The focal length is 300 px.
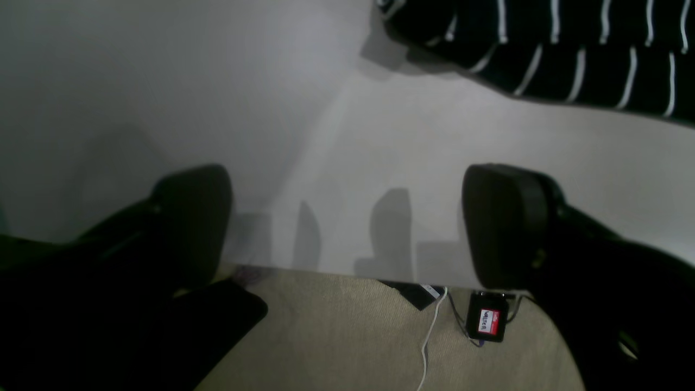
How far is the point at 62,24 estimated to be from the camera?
0.178 metres

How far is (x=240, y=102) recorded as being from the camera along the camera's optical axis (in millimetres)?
173

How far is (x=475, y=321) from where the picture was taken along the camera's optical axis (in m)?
0.909

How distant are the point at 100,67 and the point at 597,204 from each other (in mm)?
301

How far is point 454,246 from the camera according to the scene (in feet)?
0.560

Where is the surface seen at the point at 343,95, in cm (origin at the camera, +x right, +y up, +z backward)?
(-0.5, 5.7, -16.5)

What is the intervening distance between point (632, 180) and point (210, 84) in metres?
0.240

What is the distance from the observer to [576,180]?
0.157 metres

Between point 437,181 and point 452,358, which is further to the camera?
point 452,358

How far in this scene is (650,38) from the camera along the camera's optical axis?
0.442 ft

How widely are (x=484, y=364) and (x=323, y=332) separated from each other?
1.833 ft

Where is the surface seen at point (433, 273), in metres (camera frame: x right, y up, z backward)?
(0.048, -0.045, -0.176)

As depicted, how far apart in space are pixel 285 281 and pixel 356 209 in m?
0.946

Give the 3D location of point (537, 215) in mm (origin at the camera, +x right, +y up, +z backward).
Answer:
(41, -4, -65)

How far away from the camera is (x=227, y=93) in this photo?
17.3 centimetres

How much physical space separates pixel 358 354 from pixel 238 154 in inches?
41.63

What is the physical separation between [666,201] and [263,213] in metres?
0.223

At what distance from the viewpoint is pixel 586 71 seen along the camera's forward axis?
0.469ft

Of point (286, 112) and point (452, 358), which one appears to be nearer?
point (286, 112)

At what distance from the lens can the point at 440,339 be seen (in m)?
1.002

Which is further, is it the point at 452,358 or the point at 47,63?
the point at 452,358
